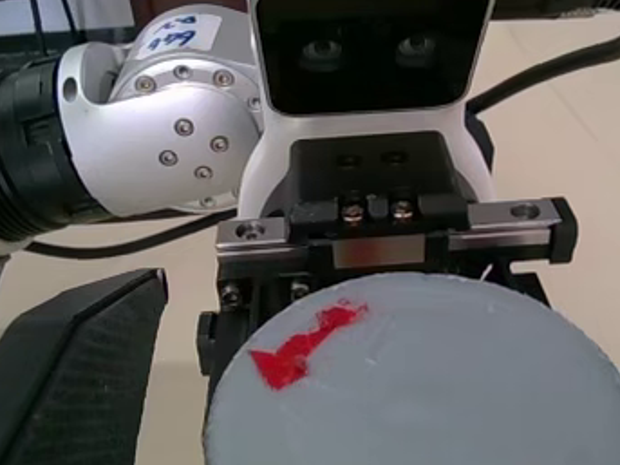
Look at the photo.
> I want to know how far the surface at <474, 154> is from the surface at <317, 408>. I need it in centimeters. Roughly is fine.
11 cm
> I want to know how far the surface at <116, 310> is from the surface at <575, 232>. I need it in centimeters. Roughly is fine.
9 cm
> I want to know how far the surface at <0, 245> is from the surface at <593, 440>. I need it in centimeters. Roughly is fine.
22 cm
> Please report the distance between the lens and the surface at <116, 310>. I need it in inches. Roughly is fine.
3 in
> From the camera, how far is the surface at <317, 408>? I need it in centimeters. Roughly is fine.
7 cm
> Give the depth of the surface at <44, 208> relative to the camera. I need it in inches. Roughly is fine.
9 in
